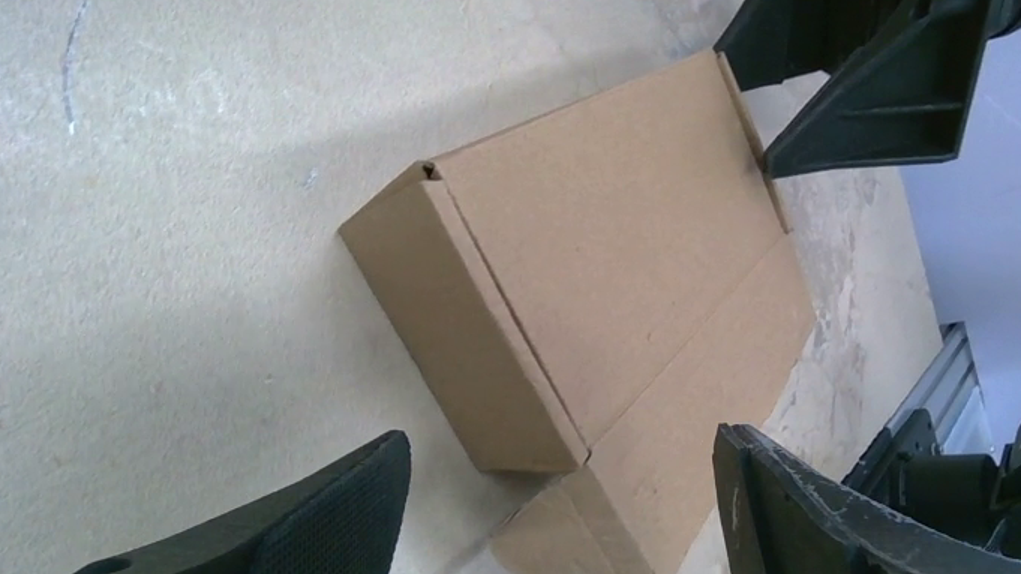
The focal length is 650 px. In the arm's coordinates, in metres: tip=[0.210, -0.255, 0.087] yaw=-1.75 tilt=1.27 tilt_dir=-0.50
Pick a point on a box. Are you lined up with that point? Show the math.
Box: pixel (574, 251)
Where the gripper would land, going straight down: (399, 459)
Gap right in the image ≈ 0.022 m
Gap up in the image ≈ 0.061 m
Image right, in the arm's axes = (cos(yaw), sin(yaw)) = (cos(-1.75), sin(-1.75)) = (-0.178, -0.984)
Image up, in the arm's axes = (-sin(yaw), cos(yaw)) = (0.984, -0.178)
Move = gap right × image right + gap up × image up = 0.022 × (-0.178, -0.984) + 0.061 × (0.984, -0.178) = (0.056, -0.033) m
New position = tip + move = (0.210, -0.255) + (0.056, -0.033) = (0.266, -0.288) m
Distance to move = √(0.056² + (-0.033)²) = 0.065 m
Lined up (within 0.02 m)? 0.065 ≥ 0.02, so no
